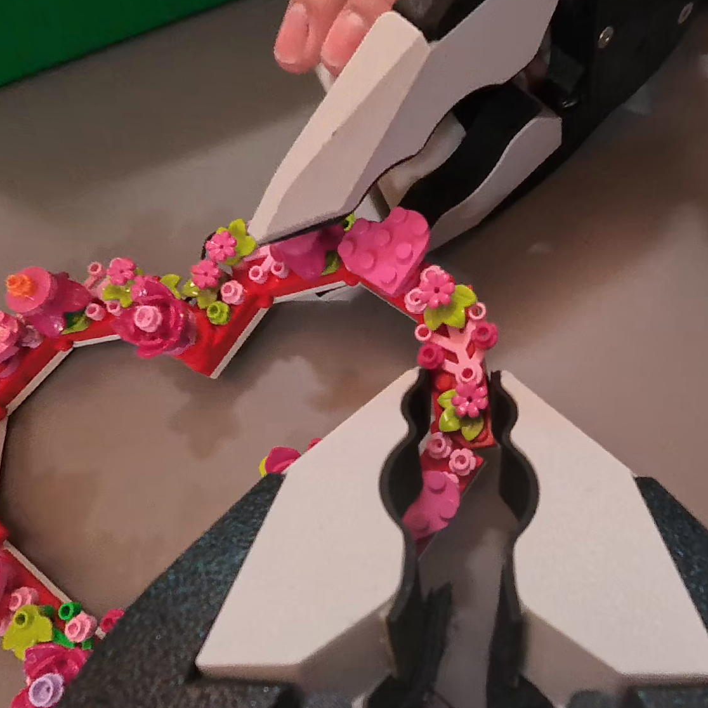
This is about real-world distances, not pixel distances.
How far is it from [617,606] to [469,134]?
0.158m

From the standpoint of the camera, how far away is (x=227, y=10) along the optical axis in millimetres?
269

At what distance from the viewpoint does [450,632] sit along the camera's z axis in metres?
0.145

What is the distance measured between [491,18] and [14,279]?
0.161 m

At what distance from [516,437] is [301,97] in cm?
19.4

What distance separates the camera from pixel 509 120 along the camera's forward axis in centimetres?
16.9

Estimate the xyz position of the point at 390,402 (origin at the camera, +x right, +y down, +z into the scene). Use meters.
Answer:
(0.009, 0.012, 0.117)

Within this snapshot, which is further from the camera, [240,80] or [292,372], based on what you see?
[240,80]

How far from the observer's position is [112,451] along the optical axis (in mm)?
197

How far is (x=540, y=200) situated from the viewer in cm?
19.6

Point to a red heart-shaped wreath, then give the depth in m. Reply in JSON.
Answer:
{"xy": [155, 326], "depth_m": 0.168}

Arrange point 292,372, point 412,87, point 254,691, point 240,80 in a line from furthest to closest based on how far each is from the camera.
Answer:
1. point 240,80
2. point 292,372
3. point 412,87
4. point 254,691

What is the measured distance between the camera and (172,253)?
0.735 ft

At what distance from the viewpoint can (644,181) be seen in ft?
0.620

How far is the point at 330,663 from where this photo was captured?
0.062 meters

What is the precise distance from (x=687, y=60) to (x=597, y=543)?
8.82 inches

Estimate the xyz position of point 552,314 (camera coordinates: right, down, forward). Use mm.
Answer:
(73, -14, 177)
